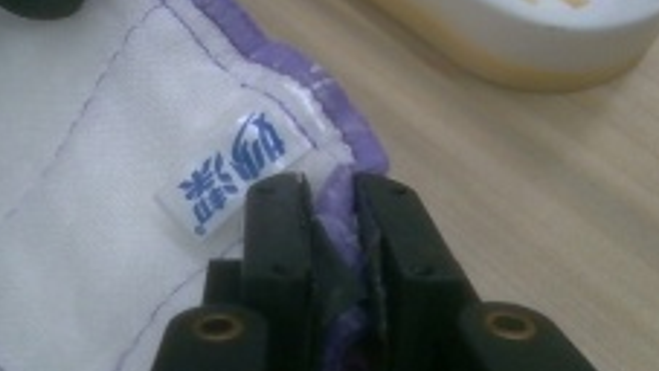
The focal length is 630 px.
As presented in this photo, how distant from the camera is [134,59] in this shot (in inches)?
4.70

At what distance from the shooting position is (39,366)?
11.5 centimetres

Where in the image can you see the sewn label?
(233, 178)

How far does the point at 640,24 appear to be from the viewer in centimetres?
14.8

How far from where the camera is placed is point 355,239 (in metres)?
0.091

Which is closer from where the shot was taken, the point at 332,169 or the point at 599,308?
the point at 332,169

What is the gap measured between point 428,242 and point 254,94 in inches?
1.66

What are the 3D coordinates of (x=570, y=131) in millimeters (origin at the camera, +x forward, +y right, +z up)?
(164, 59, 13)

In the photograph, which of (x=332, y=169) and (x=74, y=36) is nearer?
(x=332, y=169)

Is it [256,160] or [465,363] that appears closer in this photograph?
[465,363]

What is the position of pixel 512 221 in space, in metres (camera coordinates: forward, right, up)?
(0.153, 0.042, -0.009)

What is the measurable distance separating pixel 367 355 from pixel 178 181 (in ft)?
0.153

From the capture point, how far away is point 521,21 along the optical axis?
0.148 meters

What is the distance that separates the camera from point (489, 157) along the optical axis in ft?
0.527

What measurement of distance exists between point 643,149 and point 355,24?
8.0cm

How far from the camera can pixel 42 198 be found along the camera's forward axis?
0.422 feet

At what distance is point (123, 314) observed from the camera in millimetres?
111
